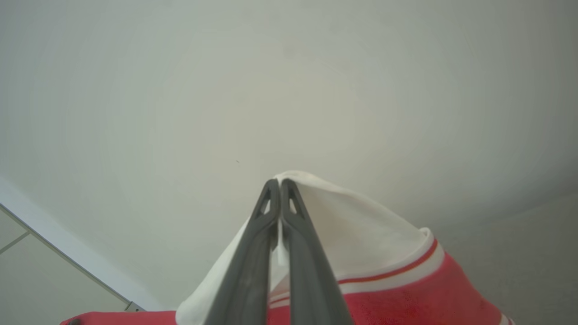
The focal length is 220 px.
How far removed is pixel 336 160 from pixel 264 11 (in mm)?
256

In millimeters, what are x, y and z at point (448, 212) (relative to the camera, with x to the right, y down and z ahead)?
(289, 92, 389)

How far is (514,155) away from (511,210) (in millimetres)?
107

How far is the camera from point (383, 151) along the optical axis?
0.366m

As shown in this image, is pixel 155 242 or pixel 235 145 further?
pixel 155 242

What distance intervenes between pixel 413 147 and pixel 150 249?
2.534ft

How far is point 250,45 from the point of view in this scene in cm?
33.6

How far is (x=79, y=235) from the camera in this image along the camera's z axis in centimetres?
74.3

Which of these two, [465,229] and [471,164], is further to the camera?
[465,229]

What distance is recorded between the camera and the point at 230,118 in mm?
404

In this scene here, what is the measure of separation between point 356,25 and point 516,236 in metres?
0.336

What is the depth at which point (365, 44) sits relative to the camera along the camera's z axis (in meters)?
0.300

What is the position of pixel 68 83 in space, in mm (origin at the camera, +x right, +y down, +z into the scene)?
(-475, -170, 458)

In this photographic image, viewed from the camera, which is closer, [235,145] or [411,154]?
[411,154]

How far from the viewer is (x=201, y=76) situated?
37.8 cm

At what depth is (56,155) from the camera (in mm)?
571

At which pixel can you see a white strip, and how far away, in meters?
[68, 246], 0.761 meters

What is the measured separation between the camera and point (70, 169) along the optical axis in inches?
23.49
